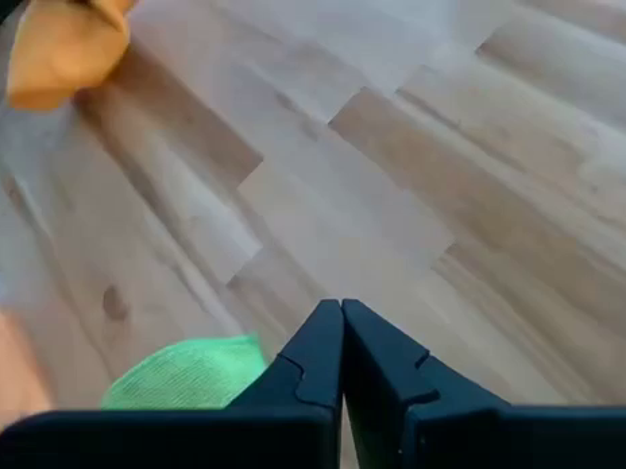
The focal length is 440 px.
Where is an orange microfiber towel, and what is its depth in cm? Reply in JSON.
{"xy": [72, 41], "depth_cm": 38.1}
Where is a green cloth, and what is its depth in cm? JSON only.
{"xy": [197, 372], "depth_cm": 22.8}
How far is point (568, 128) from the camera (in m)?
0.23
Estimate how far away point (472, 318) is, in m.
0.22
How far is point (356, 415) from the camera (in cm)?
8.8
